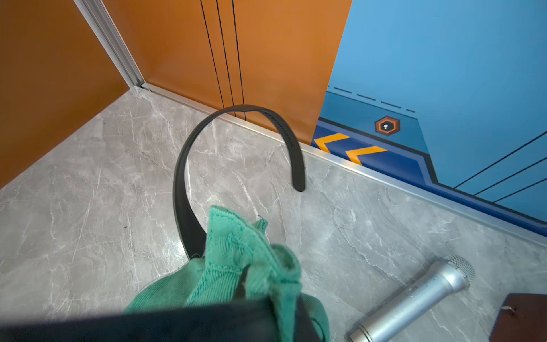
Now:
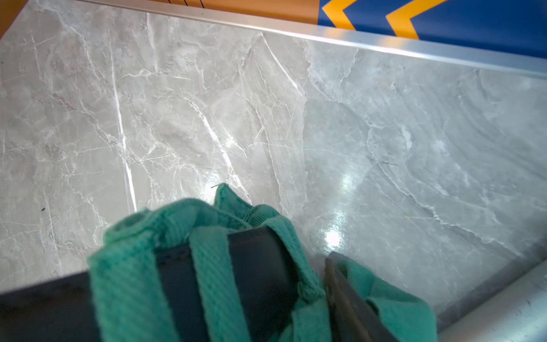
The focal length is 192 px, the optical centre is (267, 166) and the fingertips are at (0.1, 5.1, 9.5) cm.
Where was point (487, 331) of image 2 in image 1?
[385, 316]
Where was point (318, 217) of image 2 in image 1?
[306, 253]
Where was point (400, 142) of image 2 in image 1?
[350, 218]
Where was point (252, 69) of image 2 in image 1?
[274, 164]
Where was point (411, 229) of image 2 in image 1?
[354, 265]
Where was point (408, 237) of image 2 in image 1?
[352, 269]
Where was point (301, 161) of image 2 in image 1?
[298, 220]
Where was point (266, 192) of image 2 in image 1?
[278, 235]
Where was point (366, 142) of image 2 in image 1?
[333, 215]
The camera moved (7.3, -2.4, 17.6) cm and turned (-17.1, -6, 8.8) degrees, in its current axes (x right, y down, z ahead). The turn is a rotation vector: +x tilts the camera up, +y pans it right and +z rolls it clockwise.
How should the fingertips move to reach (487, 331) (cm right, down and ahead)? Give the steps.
Same point in image 1: (385, 316)
Lens distortion: small
With the camera's turn undone = (385, 316) rotated by (17.1, 6, -8.8) degrees = (410, 228)
Shift in y = 228 - 331 = -103 px
Pixels from centre = 228 - 166 = 62 px
Depth = (focal length * move down - pixels from centre * move ahead) / shift = (192 * (-2.4) - 62 * 17.6) / (-103) = (-460.8 - 1091.2) / (-103) = -1552 / (-103) = 15.1 cm
Right of the camera ~ 17.3 cm
Down from the camera ~ 12.1 cm
Offset = (right, down, depth) - fingertips = (17.3, 12.1, 15.1) - (0.1, 5.1, 9.5) = (17.2, 7.0, 5.6) cm
Between the fingers? no
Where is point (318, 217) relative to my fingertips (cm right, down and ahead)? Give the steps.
Same point in image 1: (306, 253)
Lens distortion: small, but non-square pixels can throw off triangulation
Estimated depth ~ 20.2 cm
Right of the camera ~ 5.4 cm
Down from the camera ~ 5.0 cm
Offset = (right, down, depth) - fingertips = (5.4, 5.0, 20.2) - (0.1, 5.1, 9.5) = (5.3, -0.1, 10.7) cm
Between the fingers? no
